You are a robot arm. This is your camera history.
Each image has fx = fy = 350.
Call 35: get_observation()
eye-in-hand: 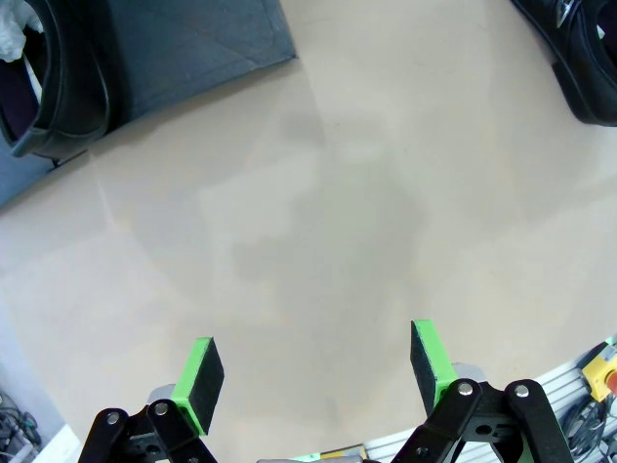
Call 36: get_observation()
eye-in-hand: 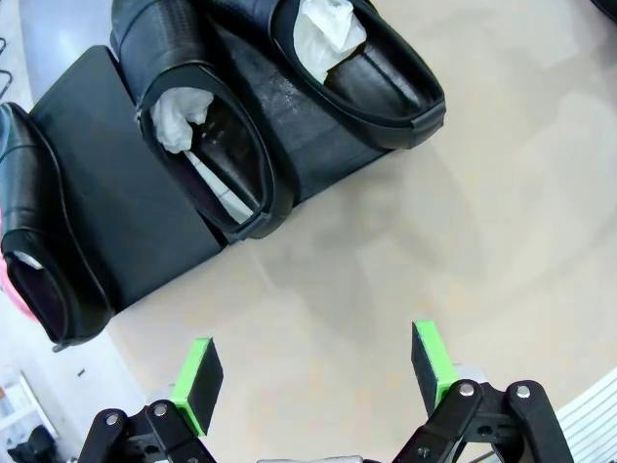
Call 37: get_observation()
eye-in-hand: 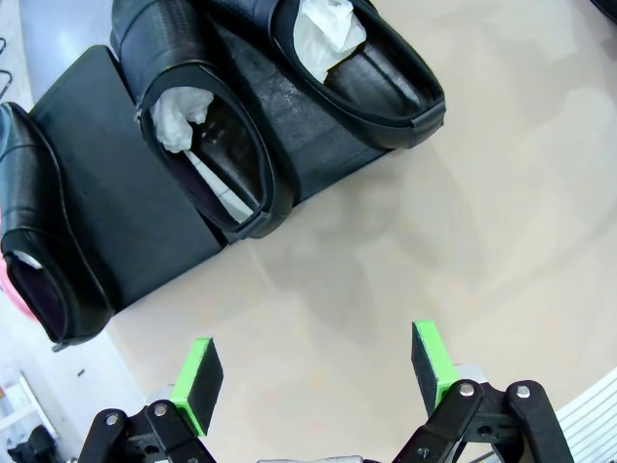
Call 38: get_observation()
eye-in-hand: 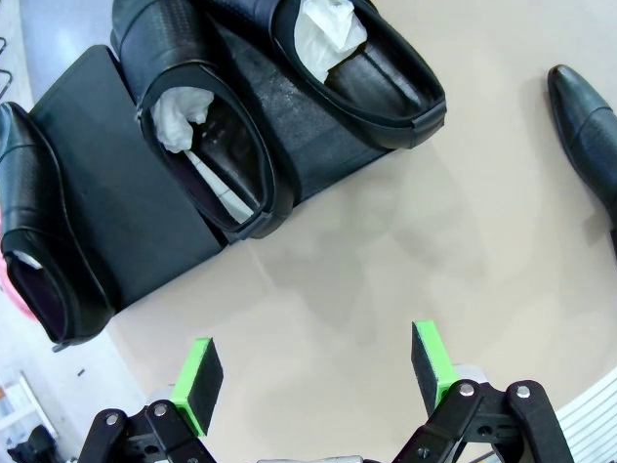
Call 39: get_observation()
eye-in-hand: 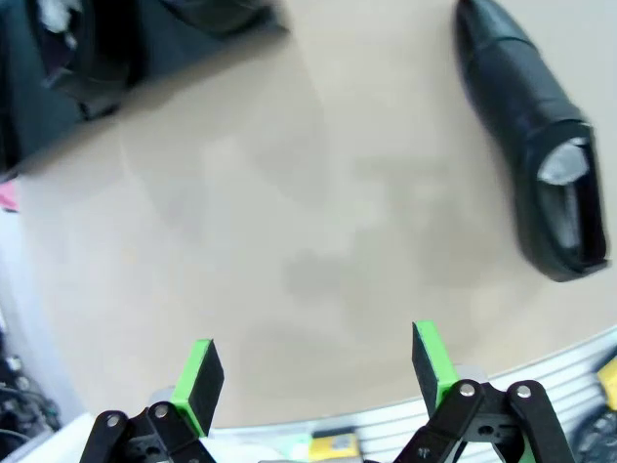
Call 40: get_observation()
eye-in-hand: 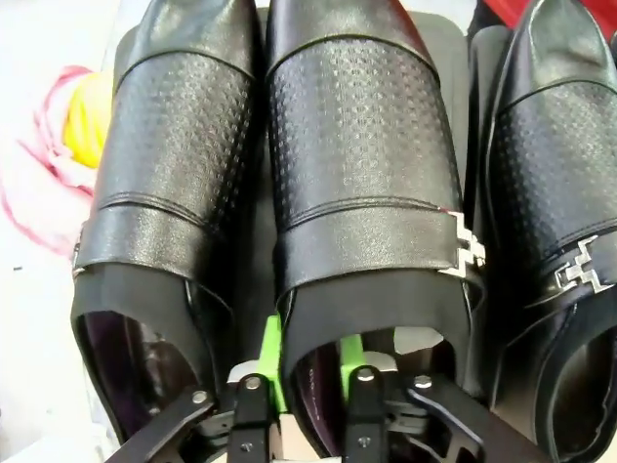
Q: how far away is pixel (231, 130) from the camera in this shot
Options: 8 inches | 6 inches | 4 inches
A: 6 inches
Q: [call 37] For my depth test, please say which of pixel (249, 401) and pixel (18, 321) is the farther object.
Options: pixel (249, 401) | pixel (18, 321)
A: pixel (18, 321)
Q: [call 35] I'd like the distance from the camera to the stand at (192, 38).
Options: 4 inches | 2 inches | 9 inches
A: 9 inches
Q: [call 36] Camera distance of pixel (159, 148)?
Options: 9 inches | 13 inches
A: 9 inches
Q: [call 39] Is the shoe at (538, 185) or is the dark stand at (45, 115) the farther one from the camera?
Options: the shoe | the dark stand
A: the dark stand
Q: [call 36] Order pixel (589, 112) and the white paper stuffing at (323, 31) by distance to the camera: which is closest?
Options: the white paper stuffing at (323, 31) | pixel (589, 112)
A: the white paper stuffing at (323, 31)
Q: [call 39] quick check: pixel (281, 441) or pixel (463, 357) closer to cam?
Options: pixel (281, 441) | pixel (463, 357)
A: pixel (463, 357)
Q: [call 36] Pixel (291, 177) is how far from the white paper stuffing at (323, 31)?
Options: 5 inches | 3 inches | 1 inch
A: 5 inches
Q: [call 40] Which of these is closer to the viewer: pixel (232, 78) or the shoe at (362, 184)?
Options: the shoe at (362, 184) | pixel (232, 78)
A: the shoe at (362, 184)
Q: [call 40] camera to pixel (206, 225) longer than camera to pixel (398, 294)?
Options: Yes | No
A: Yes
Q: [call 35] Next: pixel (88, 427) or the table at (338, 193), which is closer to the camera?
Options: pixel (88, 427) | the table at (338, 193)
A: the table at (338, 193)
